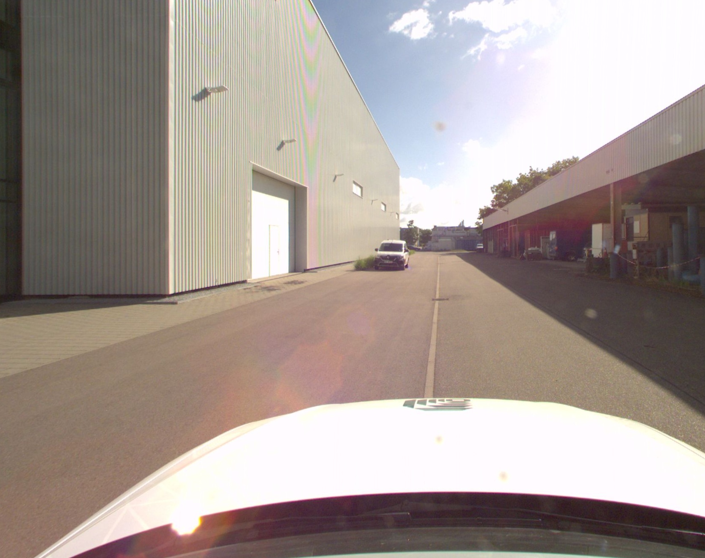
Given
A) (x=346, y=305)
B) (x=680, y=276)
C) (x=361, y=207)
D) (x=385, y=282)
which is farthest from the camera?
(x=361, y=207)

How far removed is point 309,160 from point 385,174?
103ft

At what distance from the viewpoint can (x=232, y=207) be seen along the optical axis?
1473 centimetres

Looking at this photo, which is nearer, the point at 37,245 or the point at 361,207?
the point at 37,245

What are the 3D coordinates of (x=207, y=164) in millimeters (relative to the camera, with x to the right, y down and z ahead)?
(-4162, -3431, 13140)

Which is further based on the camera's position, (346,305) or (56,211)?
(56,211)

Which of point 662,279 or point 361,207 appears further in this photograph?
point 361,207

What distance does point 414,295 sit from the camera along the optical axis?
13.0 m

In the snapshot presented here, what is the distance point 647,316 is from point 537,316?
6.78 feet

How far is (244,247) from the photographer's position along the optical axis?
1555cm

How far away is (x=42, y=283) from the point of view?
12.4 meters

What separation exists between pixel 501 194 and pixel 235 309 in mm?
71160

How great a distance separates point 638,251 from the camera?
44.1 ft

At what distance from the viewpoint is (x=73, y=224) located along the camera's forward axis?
39.7 ft

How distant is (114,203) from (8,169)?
2898 mm

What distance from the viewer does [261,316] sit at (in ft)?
30.2

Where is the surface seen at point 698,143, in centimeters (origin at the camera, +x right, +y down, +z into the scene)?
(971, -372, 969)

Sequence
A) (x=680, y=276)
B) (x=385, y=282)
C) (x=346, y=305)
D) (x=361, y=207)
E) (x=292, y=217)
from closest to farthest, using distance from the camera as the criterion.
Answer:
1. (x=346, y=305)
2. (x=680, y=276)
3. (x=385, y=282)
4. (x=292, y=217)
5. (x=361, y=207)

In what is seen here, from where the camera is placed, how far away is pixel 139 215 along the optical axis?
11.7 meters

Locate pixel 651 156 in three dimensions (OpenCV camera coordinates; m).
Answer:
(10.25, -4.11, 12.16)

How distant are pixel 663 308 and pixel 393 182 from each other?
54.8 meters

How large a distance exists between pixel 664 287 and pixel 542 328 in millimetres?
7292

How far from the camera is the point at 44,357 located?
20.9ft
